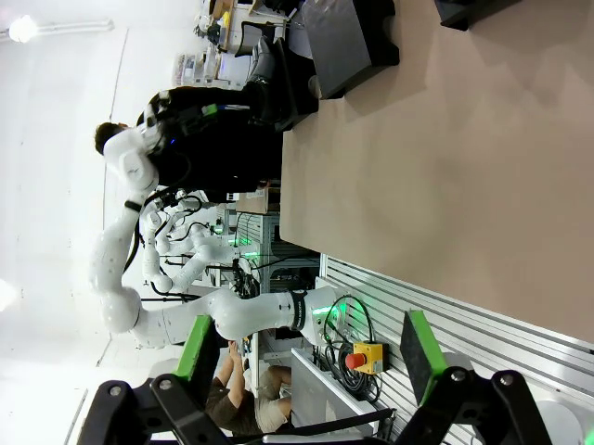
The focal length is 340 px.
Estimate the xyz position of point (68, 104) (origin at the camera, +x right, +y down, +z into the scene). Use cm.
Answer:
(-358.0, -194.8, 410.5)

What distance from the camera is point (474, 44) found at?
0.368 m

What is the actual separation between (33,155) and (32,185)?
47.8 cm

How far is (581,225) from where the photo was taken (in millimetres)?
249

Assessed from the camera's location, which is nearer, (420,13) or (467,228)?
(467,228)

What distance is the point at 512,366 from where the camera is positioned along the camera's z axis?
0.435m

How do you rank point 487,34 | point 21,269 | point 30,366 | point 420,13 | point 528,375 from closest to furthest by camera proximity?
point 487,34, point 528,375, point 420,13, point 30,366, point 21,269

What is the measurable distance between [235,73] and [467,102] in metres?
5.336

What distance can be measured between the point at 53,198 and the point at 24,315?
1.946 m

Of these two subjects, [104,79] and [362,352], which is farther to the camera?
[104,79]

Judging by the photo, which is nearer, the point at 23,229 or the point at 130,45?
the point at 23,229

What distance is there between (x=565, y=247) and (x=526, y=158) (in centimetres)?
11.1

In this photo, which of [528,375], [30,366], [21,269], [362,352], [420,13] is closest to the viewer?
[528,375]

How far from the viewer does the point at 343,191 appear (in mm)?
752

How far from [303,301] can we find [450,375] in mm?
928

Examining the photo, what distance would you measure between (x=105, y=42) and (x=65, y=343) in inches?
192.13

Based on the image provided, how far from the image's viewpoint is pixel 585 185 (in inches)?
9.59

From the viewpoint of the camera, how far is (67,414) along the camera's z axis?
272.3 cm

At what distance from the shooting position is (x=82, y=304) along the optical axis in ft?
14.042

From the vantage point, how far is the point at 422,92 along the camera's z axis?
0.486 meters

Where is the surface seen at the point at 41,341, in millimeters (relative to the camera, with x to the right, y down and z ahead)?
(-4094, 1792, 4015)

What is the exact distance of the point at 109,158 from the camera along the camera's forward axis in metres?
0.827

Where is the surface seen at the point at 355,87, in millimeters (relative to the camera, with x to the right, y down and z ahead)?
(128, -314, 692)
